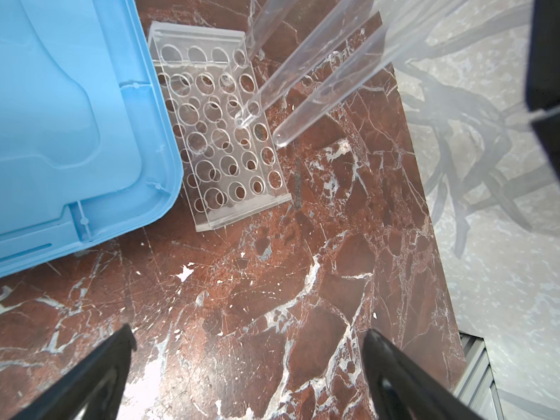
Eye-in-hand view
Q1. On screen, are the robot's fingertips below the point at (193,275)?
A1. yes

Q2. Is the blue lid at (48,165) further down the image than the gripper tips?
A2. no

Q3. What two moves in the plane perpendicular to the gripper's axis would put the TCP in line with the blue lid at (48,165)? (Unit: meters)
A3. 0.118 m left / 0.046 m up

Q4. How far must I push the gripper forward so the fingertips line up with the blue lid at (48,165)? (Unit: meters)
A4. 0.078 m

